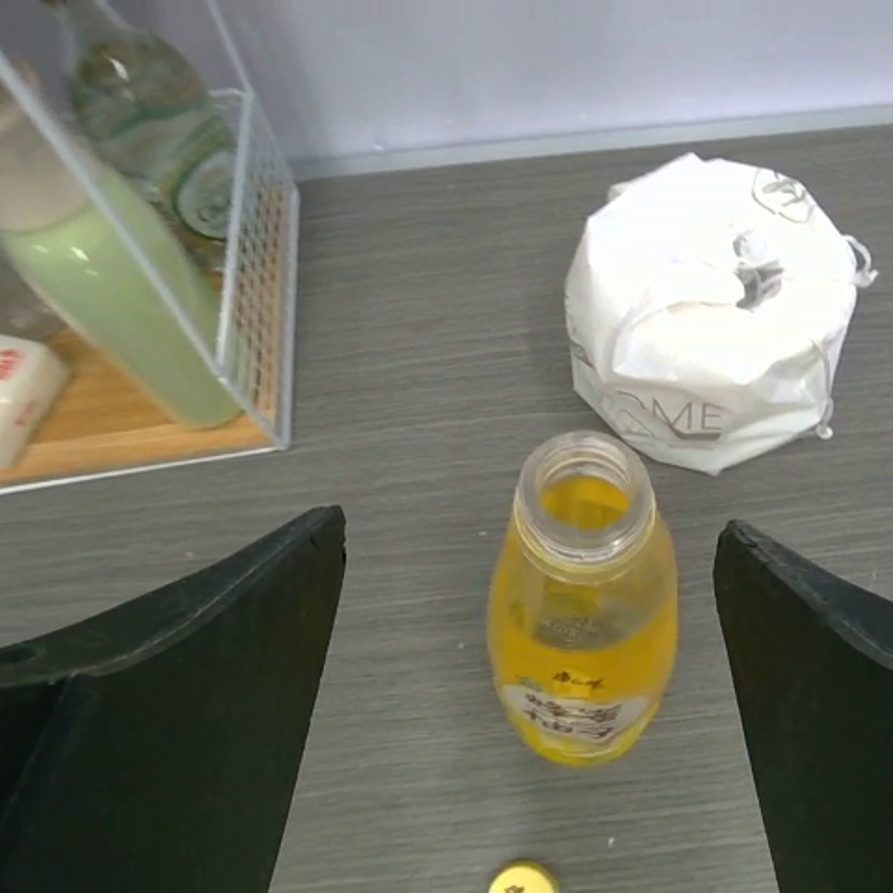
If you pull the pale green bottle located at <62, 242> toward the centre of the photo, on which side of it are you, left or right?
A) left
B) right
B
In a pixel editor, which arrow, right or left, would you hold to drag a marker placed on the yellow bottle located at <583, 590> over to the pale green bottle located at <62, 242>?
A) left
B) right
A
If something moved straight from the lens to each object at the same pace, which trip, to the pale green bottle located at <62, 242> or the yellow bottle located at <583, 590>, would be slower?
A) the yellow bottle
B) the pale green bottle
B
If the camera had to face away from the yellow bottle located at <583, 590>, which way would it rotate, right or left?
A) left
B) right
A
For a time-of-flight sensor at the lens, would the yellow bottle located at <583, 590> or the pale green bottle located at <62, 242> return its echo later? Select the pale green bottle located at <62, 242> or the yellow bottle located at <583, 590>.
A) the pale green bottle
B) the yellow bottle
A
